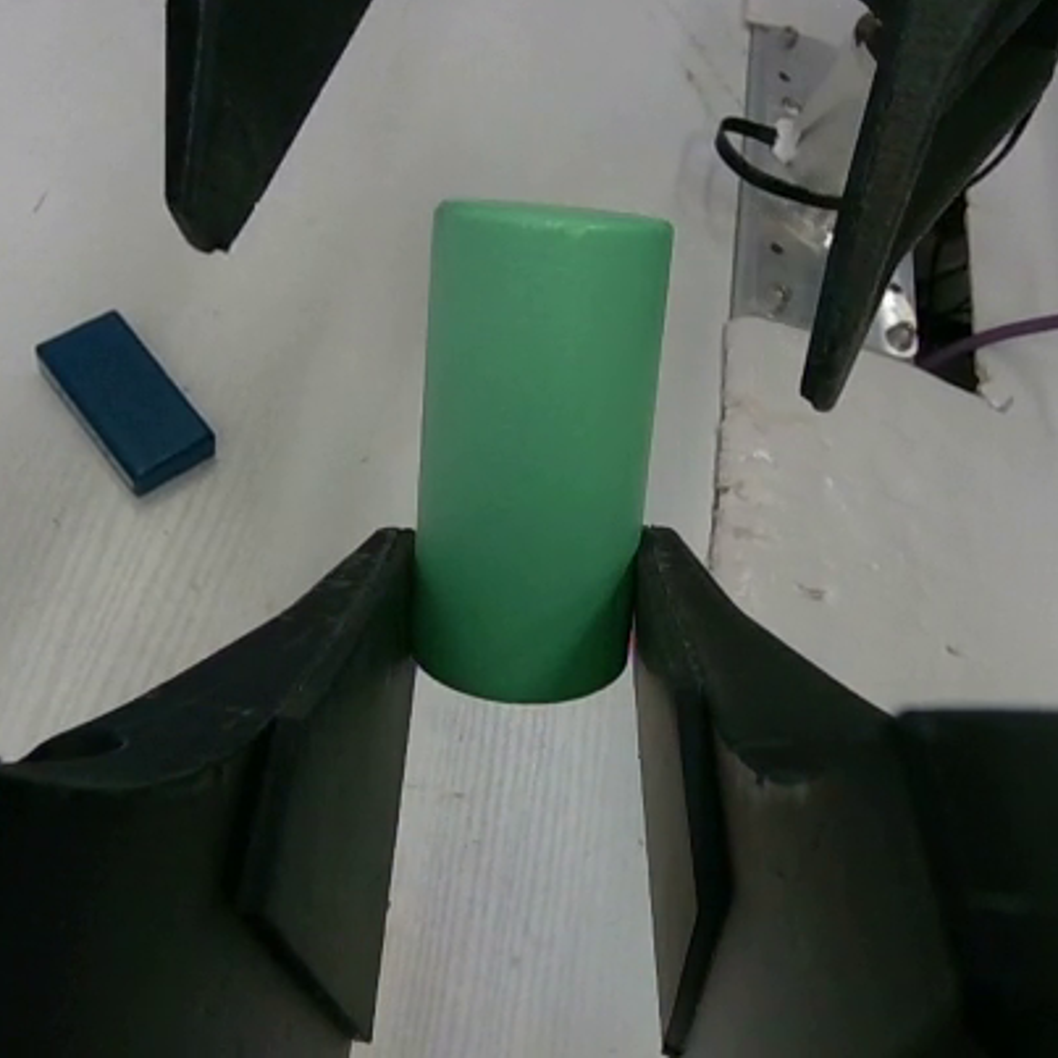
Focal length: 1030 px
Input: Counting objects from the left edge of the photo, would the green cylinder at (544, 324) be counted before the blue block at (108, 376)? Return JSON.
Output: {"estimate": "no"}
Input: Counting objects from the left edge of the photo, would the blue block at (108, 376) be counted before the green cylinder at (544, 324)? Return JSON.
Output: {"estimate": "yes"}
